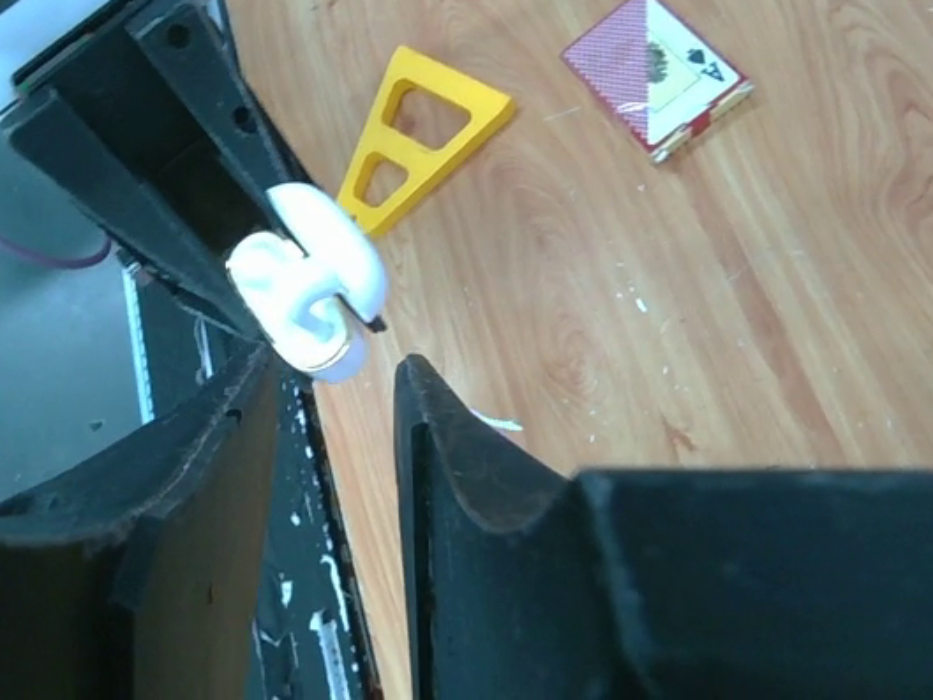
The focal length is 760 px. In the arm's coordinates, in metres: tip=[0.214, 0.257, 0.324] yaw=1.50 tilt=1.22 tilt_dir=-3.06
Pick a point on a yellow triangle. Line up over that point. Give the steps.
Yellow triangle: at (415, 73)
Where the gripper would land: (571, 460)
Offset right in the image ≈ -0.079 m
Offset up in the image ≈ 0.257 m
Image right, in the arm's axes = (cos(yaw), sin(yaw)) = (cos(1.50), sin(1.50)) = (0.071, 0.997)
Image up, in the arm's axes = (-sin(yaw), cos(yaw)) = (-0.997, 0.071)
Move = offset right × image right + offset up × image up = -0.079 × (0.071, 0.997) + 0.257 × (-0.997, 0.071) = (-0.262, -0.061) m
New position = tip + move = (0.214, 0.257) + (-0.262, -0.061) = (-0.048, 0.196) m
Length of the move = √((-0.262)² + (-0.061)²) = 0.269 m
Lined up before moving (within 0.02 m)? 0.269 ≥ 0.02, so no
